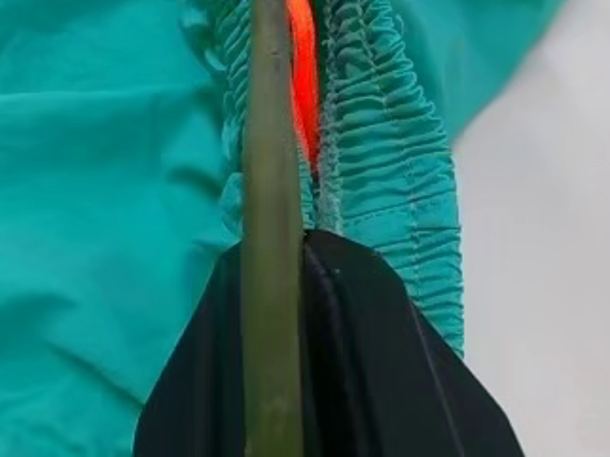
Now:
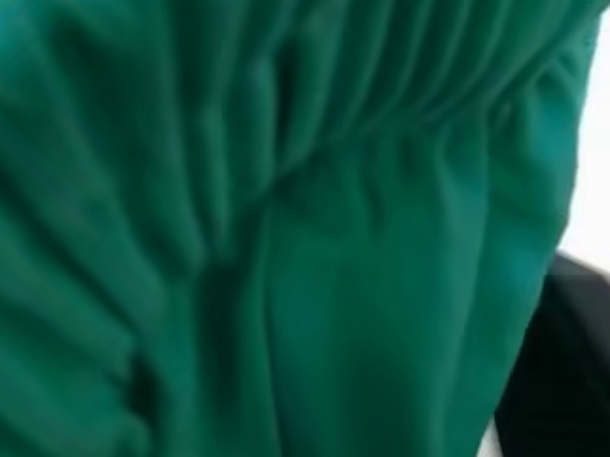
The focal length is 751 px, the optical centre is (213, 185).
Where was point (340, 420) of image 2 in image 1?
out of view
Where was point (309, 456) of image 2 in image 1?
out of view
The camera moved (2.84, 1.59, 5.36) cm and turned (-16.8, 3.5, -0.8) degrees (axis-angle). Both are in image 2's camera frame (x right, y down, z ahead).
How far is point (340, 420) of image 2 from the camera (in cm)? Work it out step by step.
In image 1: out of view, so can't triangulate
Estimated depth ≈ 6.8 cm
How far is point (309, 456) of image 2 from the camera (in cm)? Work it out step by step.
In image 1: out of view, so can't triangulate
Estimated depth ≈ 6.8 cm
